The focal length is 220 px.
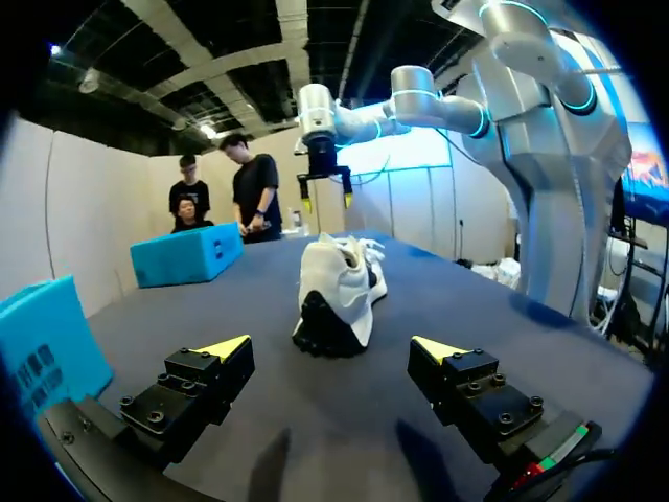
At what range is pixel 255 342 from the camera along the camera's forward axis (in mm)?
263

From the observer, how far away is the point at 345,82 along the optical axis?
3520 mm

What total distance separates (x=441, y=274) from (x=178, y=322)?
0.53m

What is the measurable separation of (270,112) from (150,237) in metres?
4.19

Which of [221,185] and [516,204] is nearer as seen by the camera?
[516,204]

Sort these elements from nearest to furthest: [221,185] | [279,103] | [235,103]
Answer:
[221,185]
[235,103]
[279,103]

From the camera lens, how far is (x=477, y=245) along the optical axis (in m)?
2.35

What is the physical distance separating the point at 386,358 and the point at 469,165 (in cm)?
279.0

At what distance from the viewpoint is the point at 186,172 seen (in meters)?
1.60

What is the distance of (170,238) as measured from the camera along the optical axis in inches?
19.42

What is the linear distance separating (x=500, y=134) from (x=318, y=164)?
21.66 inches

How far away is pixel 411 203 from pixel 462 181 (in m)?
0.75

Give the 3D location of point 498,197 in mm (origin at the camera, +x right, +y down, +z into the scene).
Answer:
(2116, -757, 2175)

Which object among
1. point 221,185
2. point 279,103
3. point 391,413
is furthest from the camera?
point 279,103

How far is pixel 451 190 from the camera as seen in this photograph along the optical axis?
88.70 inches

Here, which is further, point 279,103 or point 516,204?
point 279,103

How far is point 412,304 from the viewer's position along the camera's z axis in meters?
0.33

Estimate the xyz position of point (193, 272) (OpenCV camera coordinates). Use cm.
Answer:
(-38.5, 4.5, 52.7)

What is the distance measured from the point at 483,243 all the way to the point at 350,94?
388.6 centimetres

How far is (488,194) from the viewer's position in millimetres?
2189

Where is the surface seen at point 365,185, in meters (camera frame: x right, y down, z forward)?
(0.357, -0.772, 2.316)

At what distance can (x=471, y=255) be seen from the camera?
7.841 feet

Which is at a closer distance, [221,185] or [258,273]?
[258,273]
